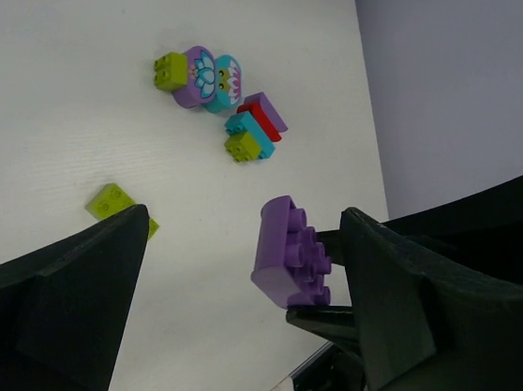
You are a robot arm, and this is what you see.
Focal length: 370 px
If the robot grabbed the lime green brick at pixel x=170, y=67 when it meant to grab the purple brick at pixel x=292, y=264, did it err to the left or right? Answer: left
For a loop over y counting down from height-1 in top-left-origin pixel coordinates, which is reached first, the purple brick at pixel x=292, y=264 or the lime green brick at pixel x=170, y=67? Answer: the purple brick
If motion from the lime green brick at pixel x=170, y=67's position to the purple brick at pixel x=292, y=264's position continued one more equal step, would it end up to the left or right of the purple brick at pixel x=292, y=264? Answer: right
